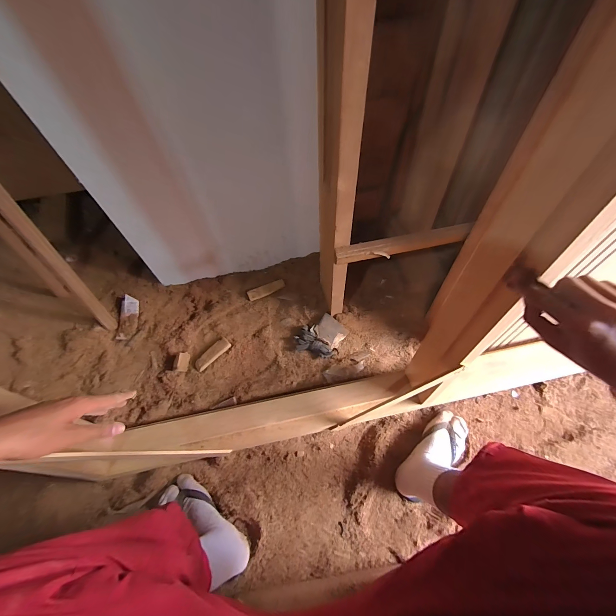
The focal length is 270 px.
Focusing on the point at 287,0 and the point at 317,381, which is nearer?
the point at 287,0

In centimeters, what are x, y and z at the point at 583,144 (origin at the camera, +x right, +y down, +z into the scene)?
(26.3, -15.6, 25.4)

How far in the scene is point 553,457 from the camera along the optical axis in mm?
721

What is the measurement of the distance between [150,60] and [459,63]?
56.5 centimetres

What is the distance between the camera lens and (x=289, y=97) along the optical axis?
566 mm

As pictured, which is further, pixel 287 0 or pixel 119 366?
pixel 119 366

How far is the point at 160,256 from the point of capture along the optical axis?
814mm

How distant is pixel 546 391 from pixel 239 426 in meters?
0.900

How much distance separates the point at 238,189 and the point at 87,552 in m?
0.733

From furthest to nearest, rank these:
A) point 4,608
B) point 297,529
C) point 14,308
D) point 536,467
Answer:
point 14,308 → point 297,529 → point 536,467 → point 4,608

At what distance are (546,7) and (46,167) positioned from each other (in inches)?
54.32

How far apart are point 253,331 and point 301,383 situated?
0.723 ft

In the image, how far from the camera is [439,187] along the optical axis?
0.692 metres

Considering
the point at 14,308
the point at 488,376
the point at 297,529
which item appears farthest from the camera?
the point at 14,308

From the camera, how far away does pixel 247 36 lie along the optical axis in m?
0.494

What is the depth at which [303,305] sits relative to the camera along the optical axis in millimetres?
863

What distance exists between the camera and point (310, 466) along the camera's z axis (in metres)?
0.702

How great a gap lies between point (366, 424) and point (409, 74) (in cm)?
88.9

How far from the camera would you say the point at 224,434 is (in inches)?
27.37

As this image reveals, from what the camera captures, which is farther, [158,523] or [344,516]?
[344,516]

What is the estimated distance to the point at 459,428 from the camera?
723 millimetres

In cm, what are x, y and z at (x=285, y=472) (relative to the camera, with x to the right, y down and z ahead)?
(-5.8, 42.9, 69.5)

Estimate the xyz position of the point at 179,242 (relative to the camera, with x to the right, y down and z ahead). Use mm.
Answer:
(-385, -196, 803)
